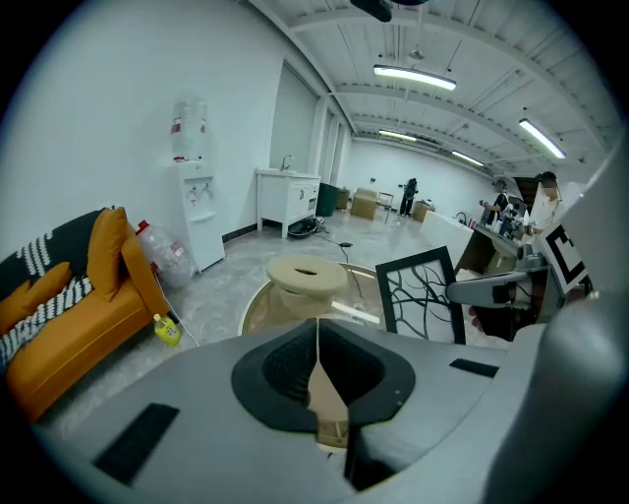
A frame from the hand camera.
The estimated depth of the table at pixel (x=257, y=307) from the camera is 41.6 centimeters.
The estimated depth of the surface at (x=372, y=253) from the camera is 191.7 centimeters.
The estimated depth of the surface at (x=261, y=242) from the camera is 173.0 centimeters.
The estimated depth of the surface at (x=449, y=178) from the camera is 421.4 centimeters.
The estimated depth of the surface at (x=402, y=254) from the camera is 204.9 centimeters.
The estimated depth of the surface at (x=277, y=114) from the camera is 173.7 centimeters.
